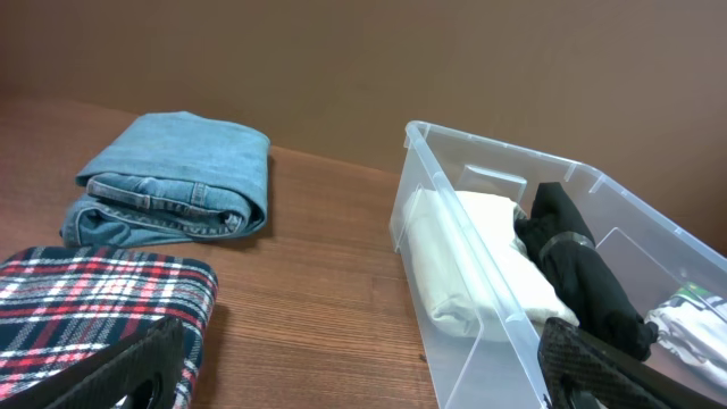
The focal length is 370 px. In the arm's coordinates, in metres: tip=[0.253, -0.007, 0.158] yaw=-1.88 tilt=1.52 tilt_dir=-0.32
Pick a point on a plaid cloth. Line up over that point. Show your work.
Plaid cloth: at (102, 301)
Going straight down, the gripper lands: below the image
Offset right in the image ≈ -0.131 m
Offset up in the image ≈ 0.099 m
Image right, in the arm's axes = (cos(yaw), sin(yaw)) = (cos(-1.88), sin(-1.88)) = (-0.304, -0.953)
Image up, in the arm's axes = (-sin(yaw), cos(yaw)) = (0.953, -0.304)
Move = offset right × image right + offset up × image up = -0.131 × (-0.304, -0.953) + 0.099 × (0.953, -0.304) = (0.134, 0.095) m
Target = tip + move = (0.253, -0.007) + (0.134, 0.095) = (0.387, 0.088) m
Length of the move = √(0.134² + 0.095²) = 0.164 m
Lined up already (within 0.02 m)? 0.164 ≥ 0.02, so no
